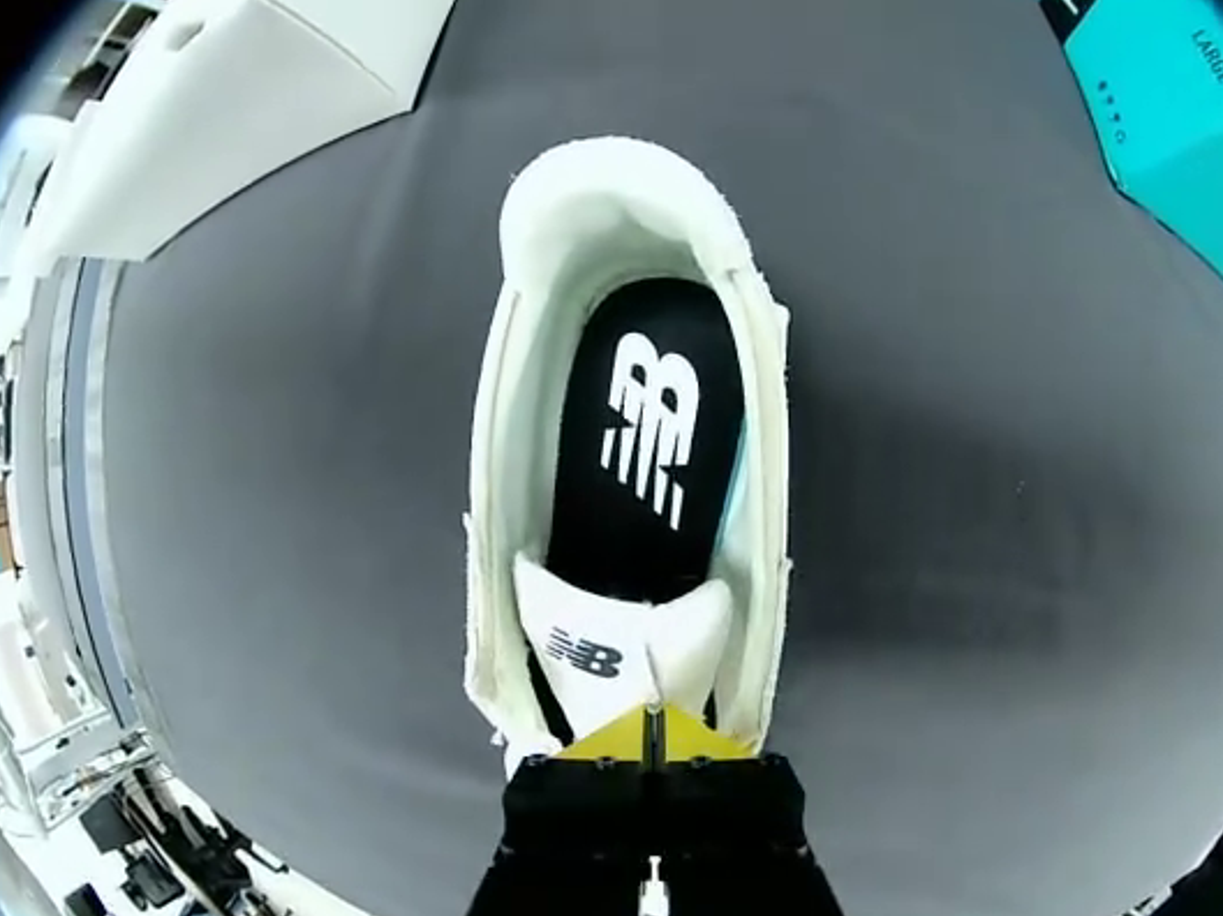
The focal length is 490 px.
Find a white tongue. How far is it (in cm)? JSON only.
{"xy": [613, 655], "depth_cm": 10.0}
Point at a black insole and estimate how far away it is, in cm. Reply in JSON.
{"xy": [655, 401], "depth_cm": 14.8}
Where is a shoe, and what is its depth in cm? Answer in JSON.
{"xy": [629, 563], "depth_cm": 16.5}
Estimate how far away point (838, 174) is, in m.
0.155
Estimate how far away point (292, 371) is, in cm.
20.5
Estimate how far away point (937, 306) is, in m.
0.163
